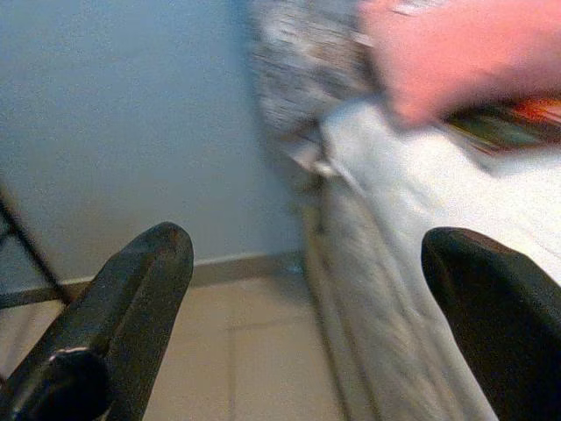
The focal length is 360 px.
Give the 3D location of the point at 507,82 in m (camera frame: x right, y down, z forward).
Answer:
(0.283, -0.157, 0.447)

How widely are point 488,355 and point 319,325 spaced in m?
0.89

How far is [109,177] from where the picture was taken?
876mm

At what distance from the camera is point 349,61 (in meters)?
0.58

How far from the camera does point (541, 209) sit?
1.027 ft

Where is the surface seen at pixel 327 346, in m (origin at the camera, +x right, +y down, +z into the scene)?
(0.115, 0.338, 0.873)

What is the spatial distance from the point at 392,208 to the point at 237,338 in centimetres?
66.7

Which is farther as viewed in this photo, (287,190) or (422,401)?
(287,190)

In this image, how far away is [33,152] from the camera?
0.83 meters

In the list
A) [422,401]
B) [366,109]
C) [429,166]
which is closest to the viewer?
[422,401]

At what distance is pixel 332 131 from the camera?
583 millimetres

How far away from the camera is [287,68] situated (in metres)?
0.59

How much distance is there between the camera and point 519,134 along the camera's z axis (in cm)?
38.9

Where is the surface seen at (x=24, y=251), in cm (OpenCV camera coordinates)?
(-66.3, 11.2, 93.4)

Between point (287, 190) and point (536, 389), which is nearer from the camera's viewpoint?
point (536, 389)

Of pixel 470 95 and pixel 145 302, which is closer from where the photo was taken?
pixel 145 302

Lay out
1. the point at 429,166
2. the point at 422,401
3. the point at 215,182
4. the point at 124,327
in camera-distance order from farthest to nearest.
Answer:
1. the point at 215,182
2. the point at 429,166
3. the point at 422,401
4. the point at 124,327

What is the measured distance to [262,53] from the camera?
1.952ft

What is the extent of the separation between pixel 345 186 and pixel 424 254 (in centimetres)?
42.9

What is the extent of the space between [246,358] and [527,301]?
90.0 centimetres

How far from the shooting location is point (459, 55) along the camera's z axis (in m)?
0.43

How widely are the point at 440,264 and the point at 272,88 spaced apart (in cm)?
56.2
